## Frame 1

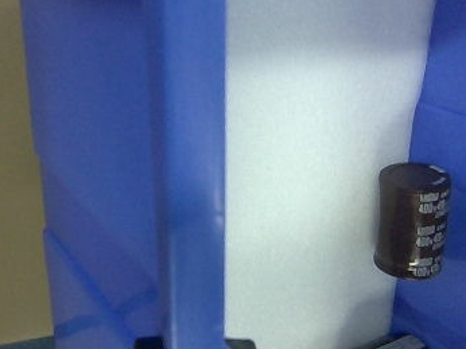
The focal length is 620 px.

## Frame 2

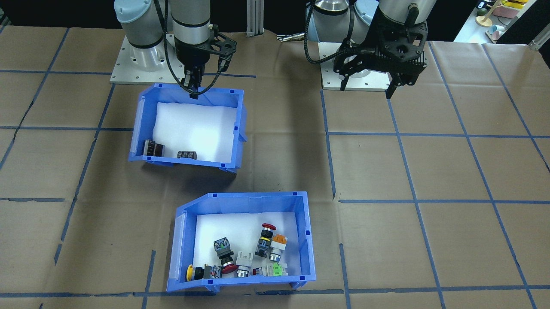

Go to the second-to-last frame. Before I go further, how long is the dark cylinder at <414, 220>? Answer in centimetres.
4.8cm
